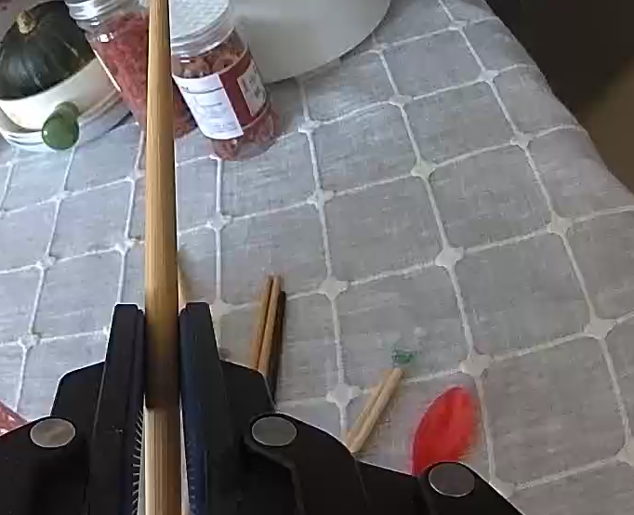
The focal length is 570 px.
distance from camera to the spot at pixel column 563, row 97? Roughly is fine.
Seen from the camera, the spot at pixel column 563, row 97 lies at a depth of 67 centimetres.
From this vantage point, how far off is the spot at pixel column 66, row 273? Roughly is fine.
From the viewpoint of this photo, the spot at pixel column 66, row 273 is 40 centimetres away.
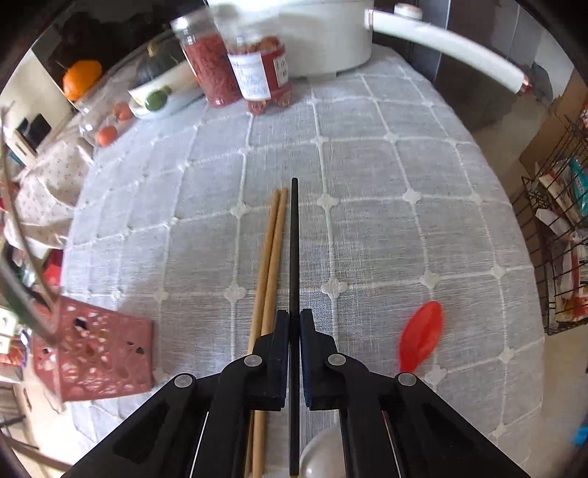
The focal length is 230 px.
distance from camera to the spot at pixel column 165, row 317? Roughly is fine.
Seen from the camera, the spot at pixel column 165, row 317 lies at a depth of 16 centimetres.
From this vantage point, how far off is the spot at pixel column 143, row 238? Roughly is fine.
From the viewpoint of this photo, the spot at pixel column 143, row 238 is 19 centimetres away.
